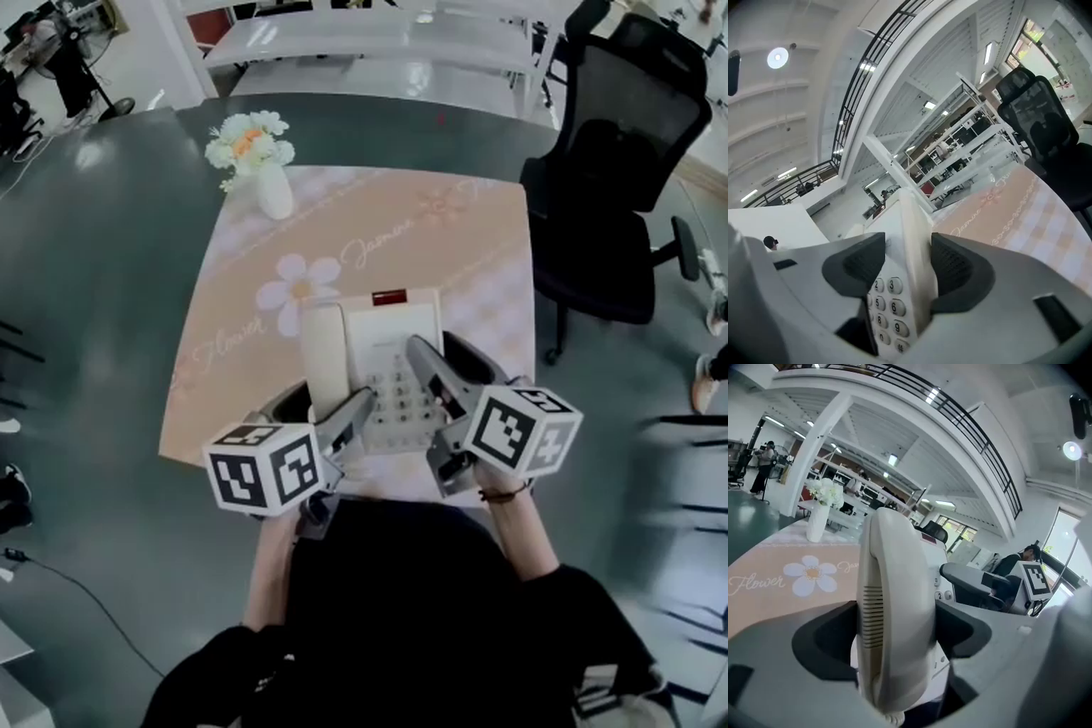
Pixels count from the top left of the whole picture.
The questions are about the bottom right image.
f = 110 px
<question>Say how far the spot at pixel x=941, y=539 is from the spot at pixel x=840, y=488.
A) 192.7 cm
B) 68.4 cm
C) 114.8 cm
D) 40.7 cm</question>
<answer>C</answer>
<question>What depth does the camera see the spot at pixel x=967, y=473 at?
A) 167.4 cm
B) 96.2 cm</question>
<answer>A</answer>
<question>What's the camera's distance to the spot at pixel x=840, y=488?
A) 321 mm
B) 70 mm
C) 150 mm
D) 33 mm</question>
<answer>A</answer>
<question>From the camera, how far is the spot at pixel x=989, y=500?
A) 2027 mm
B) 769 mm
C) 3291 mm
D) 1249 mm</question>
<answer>A</answer>
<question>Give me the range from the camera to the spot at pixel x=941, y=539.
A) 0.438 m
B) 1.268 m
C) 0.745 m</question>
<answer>B</answer>
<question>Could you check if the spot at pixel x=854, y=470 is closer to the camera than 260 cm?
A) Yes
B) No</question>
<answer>B</answer>
